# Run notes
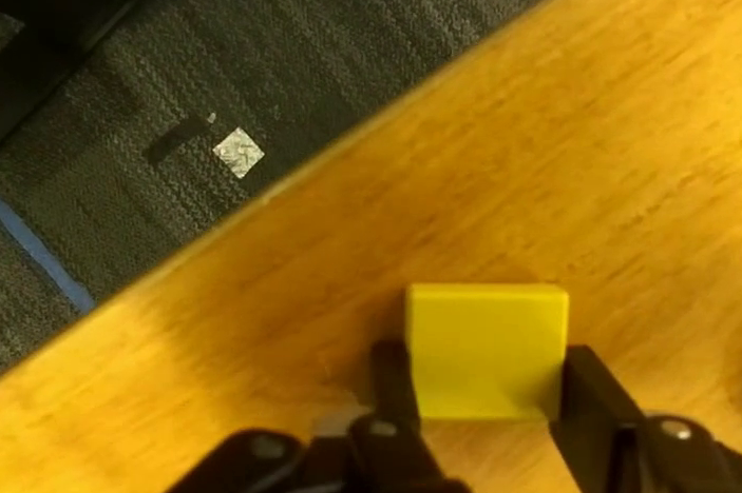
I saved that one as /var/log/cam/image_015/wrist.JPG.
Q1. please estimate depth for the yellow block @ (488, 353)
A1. Roughly 0.156 m.

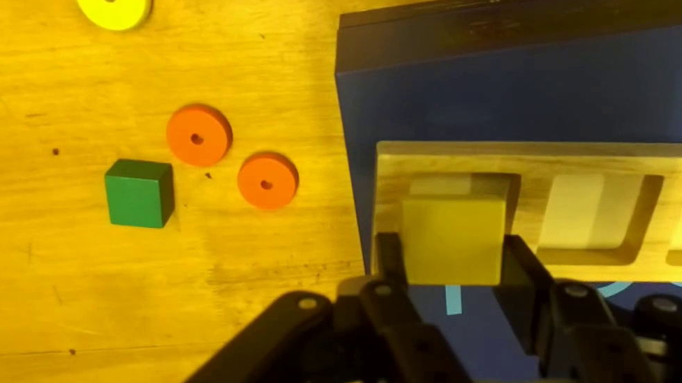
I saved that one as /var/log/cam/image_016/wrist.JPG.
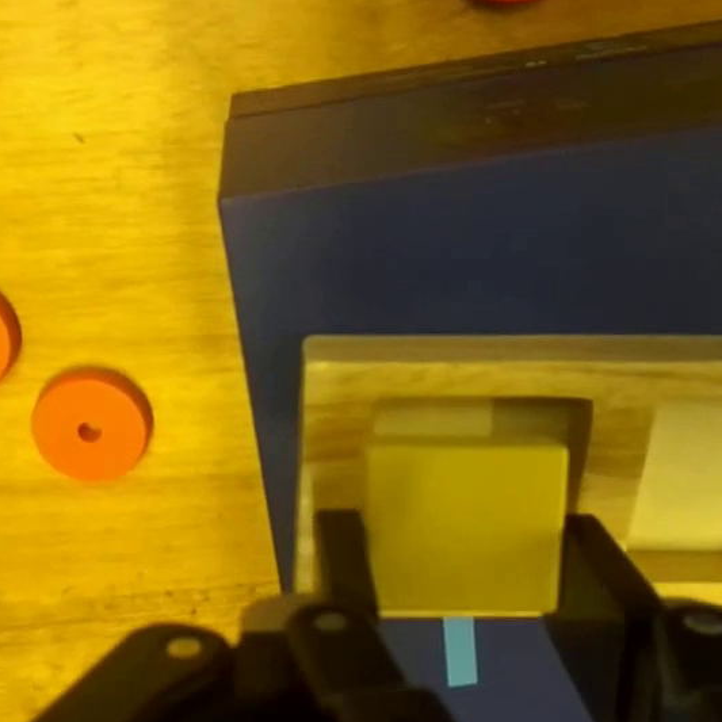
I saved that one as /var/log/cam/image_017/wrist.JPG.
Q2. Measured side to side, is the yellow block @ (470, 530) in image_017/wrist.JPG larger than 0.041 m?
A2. nope

